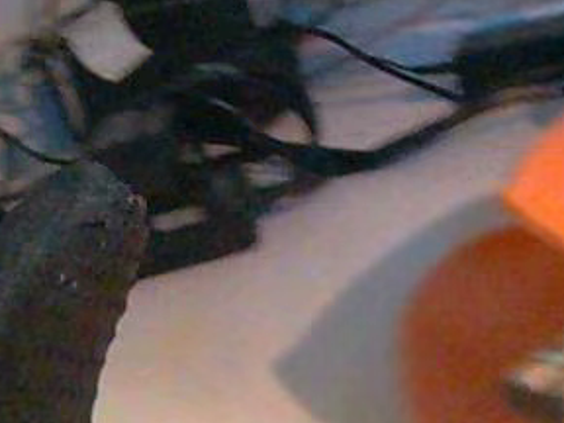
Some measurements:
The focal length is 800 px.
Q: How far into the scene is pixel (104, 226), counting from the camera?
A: 9.2 centimeters
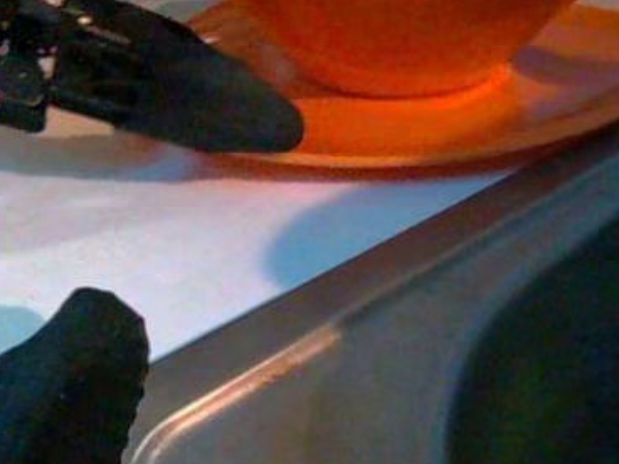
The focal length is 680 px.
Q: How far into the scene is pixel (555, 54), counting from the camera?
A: 29.3 centimeters
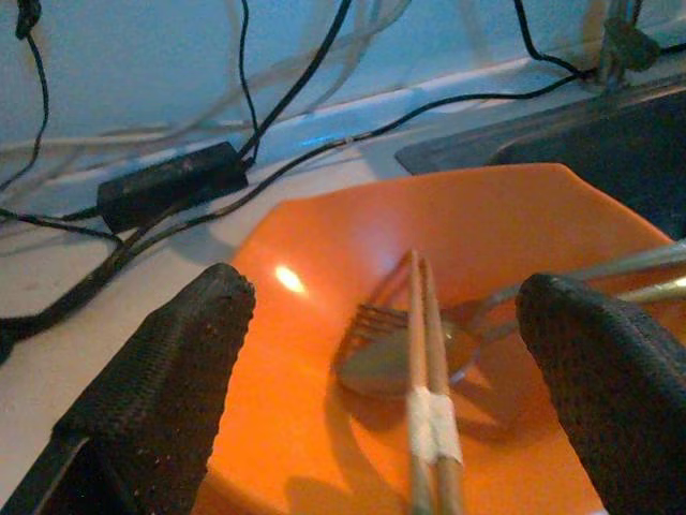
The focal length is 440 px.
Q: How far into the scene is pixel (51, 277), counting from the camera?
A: 34.5 centimeters
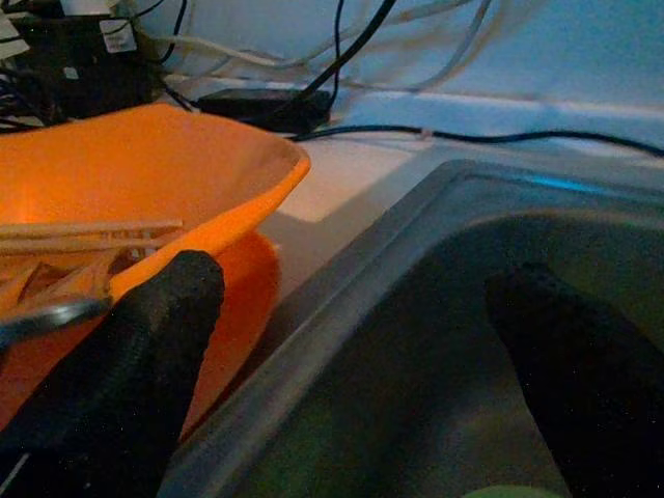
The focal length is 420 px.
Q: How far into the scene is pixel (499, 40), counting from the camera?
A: 32.9 centimeters
